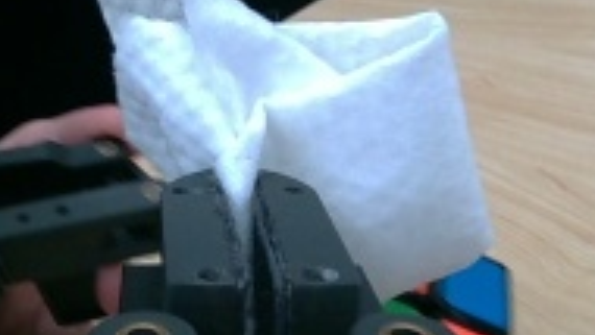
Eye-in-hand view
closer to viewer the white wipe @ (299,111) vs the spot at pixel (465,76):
the white wipe @ (299,111)
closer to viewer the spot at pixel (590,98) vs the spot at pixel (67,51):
the spot at pixel (590,98)
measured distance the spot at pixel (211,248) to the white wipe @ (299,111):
4cm
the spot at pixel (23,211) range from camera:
16cm
